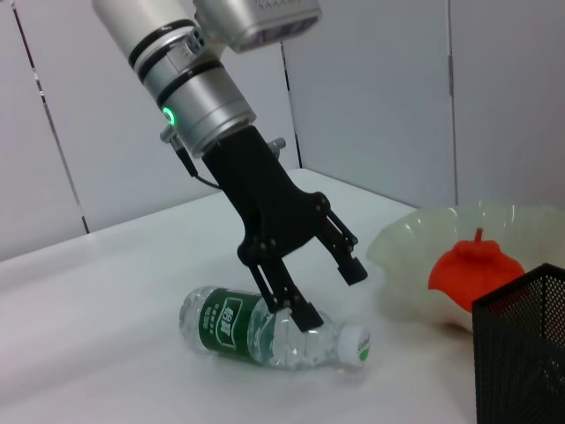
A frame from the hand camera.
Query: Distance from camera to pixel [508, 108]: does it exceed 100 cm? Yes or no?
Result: no
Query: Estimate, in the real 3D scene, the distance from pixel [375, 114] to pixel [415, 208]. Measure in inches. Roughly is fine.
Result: approx. 6 in
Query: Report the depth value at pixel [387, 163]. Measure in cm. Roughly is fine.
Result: approx. 79 cm
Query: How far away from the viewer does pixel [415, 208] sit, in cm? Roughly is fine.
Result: approx. 77 cm
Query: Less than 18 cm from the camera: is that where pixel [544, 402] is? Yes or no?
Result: no
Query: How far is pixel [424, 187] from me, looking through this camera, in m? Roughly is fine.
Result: approx. 0.74 m
